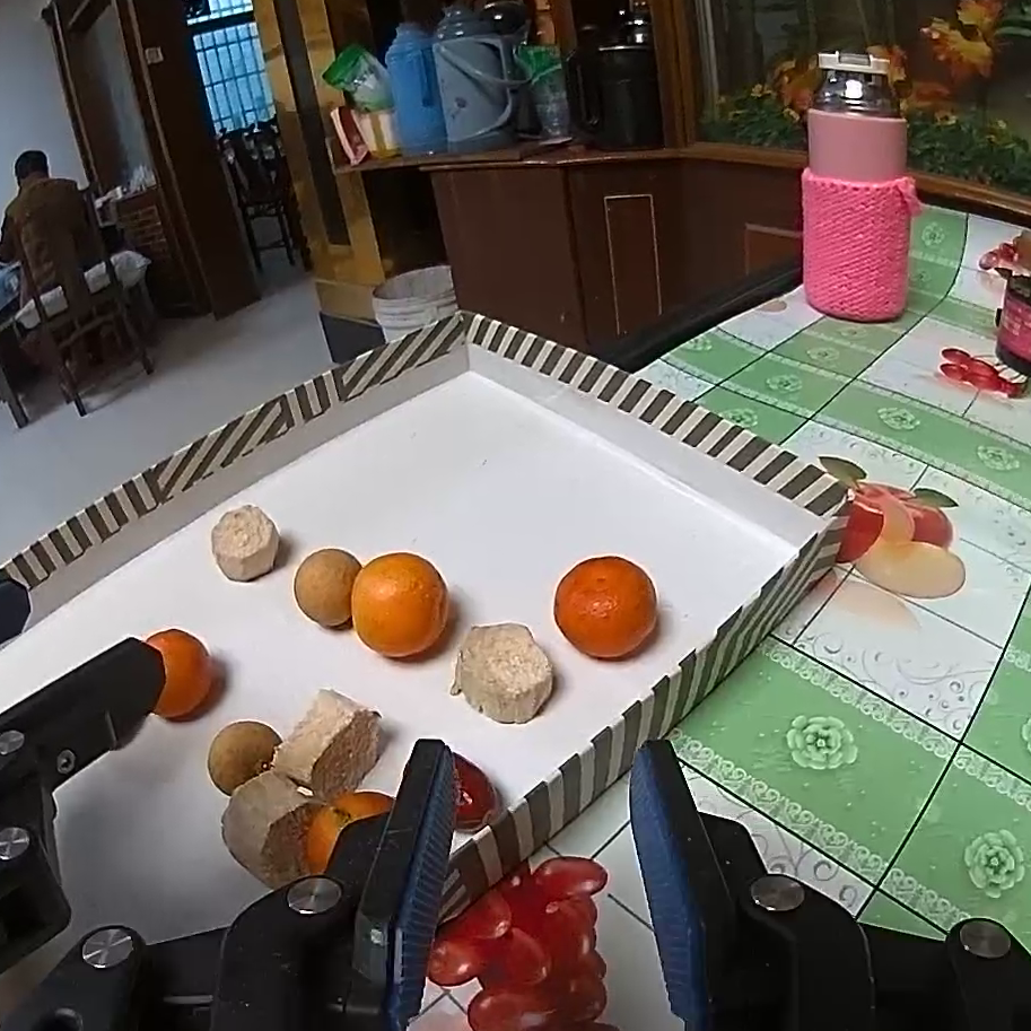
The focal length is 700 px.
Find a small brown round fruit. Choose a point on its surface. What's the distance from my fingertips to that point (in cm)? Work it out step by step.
Where the fingertips would meet: pixel (536, 779), depth ≈ 12.9 cm
Small brown round fruit: pixel (328, 571), depth ≈ 23.6 cm
Ahead = object depth - fingertip depth = 23.6 - 12.9 = 10.7 cm
Right of the fingertips ≈ -7.2 cm
Down from the fingertips ≈ -4.2 cm
Distance = √(ahead² + right² + down²) = √(10.7² + (-7.2)² + (-4.2)²) = 13.6 cm
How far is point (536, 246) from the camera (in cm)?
140.1
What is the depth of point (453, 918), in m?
0.17
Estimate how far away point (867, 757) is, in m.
0.19
